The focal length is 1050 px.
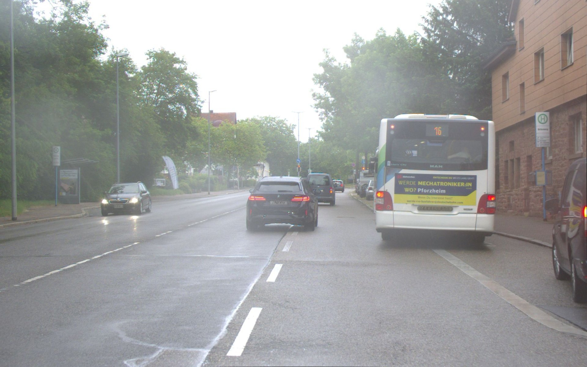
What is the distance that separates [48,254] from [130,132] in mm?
60470

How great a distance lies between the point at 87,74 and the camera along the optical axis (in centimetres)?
6566

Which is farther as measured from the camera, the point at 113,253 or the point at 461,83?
the point at 461,83

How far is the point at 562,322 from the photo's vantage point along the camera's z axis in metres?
11.2

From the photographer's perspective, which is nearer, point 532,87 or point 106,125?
point 532,87

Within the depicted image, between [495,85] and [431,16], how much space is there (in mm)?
4842

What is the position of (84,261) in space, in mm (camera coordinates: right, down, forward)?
(-3531, 1381, 17880)

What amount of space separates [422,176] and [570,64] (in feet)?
41.6

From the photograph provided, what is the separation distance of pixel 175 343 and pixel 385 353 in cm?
188

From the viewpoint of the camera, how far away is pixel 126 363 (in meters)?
8.32

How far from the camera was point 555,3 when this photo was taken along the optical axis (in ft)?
114

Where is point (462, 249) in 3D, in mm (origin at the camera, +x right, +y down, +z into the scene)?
(3575, 1443, 21863)

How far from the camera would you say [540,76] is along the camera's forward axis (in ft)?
122

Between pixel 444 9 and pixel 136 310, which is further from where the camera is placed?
pixel 444 9

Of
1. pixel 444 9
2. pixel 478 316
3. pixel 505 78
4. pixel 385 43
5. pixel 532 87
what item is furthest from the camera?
pixel 385 43

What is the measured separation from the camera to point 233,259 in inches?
737

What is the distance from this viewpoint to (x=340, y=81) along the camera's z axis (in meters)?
63.7

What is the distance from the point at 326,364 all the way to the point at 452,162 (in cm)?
1370

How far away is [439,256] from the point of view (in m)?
20.2

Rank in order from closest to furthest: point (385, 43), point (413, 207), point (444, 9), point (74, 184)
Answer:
point (413, 207) < point (444, 9) < point (385, 43) < point (74, 184)

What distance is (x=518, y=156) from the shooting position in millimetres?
42346

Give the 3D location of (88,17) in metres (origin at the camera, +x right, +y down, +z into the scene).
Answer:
(-11.60, -9.22, 59.80)

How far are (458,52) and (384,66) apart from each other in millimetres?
4925
